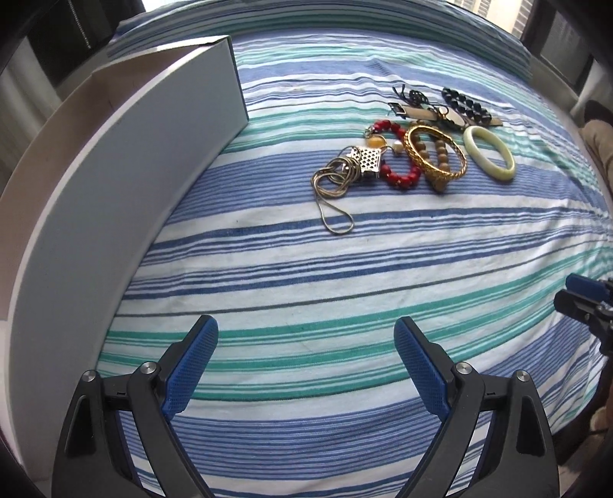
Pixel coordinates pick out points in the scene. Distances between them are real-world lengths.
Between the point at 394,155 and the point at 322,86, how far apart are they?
130 mm

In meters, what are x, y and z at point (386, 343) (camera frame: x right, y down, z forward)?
(0.053, 0.058, 0.139)

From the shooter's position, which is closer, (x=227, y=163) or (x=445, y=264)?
(x=445, y=264)

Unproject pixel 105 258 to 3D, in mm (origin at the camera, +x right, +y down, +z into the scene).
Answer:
(-139, 3, 123)

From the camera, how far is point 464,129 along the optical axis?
20.3cm

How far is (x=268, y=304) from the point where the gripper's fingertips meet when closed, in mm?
30

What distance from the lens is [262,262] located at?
0.159 meters

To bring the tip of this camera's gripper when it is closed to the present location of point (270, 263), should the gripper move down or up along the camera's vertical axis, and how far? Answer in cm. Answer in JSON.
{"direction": "up", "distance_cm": 2.8}

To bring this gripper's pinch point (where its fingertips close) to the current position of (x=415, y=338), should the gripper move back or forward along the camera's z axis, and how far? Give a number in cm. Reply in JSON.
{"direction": "back", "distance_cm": 4.2}

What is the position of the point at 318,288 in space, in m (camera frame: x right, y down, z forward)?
(0.009, 0.022, 0.152)

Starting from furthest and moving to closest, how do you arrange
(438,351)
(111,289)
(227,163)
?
(227,163) → (111,289) → (438,351)

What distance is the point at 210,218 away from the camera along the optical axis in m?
0.171

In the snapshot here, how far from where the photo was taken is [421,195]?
0.573ft

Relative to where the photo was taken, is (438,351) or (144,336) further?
(144,336)

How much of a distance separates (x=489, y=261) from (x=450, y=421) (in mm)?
163

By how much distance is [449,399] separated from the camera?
0.056m

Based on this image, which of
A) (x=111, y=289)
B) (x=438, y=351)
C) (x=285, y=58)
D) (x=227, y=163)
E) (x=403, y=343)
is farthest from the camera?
(x=285, y=58)

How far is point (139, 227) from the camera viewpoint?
0.146m

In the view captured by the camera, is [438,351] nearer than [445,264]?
Yes

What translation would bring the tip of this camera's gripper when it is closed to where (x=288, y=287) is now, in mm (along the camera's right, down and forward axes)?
(-10, -13, 23)

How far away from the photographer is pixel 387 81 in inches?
9.29

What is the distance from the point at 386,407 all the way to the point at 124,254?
0.213 meters

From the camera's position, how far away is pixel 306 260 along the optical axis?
0.159 metres

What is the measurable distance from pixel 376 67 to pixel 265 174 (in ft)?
0.820

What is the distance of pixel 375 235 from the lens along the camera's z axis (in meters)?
0.164

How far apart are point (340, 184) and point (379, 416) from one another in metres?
0.170

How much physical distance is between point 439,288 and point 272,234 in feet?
0.415
